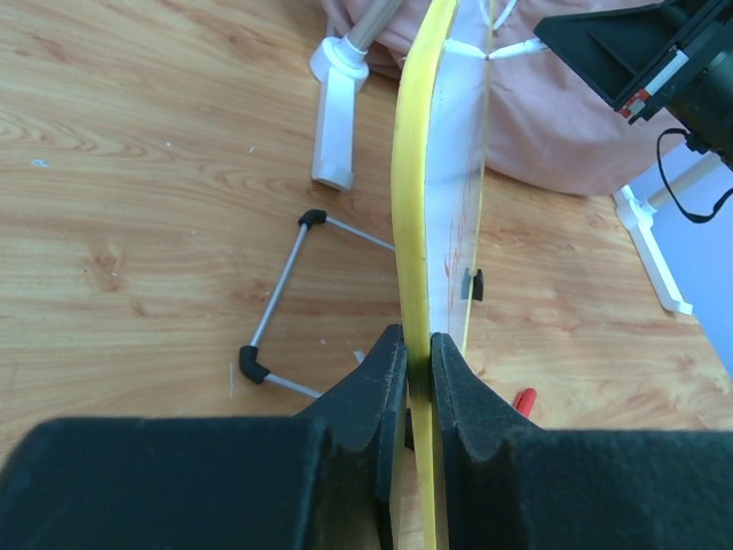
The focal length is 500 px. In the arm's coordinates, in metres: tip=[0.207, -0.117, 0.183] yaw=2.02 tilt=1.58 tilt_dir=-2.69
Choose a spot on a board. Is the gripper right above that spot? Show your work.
Board: at (424, 260)
Where the gripper would land: (238, 493)
Gap right in the picture ~ -0.024 m, after correcting for the viewing angle (in raw pixels, the point is right of the landing spot)
Gap up in the picture ~ -0.011 m, after correcting for the viewing angle (in raw pixels, the point is above the landing spot)
Picture right, in the arm's axes = (cos(yaw), sin(yaw)) = (cos(2.02), sin(2.02)) = (-0.434, 0.901)
Picture up, in the arm's axes = (-sin(yaw), cos(yaw)) = (-0.901, -0.434)
Move = gap right * picture right + gap up * picture up = -0.024 * (-0.434, 0.901) + (-0.011) * (-0.901, -0.434) = (0.020, -0.017) m
Target = tip + move = (0.207, -0.117) + (0.020, -0.017) = (0.227, -0.134) m
Distance to move = sqrt(0.020**2 + (-0.017)**2) = 0.026 m
Lined up (within 0.02 m)? 0.026 >= 0.02, so no
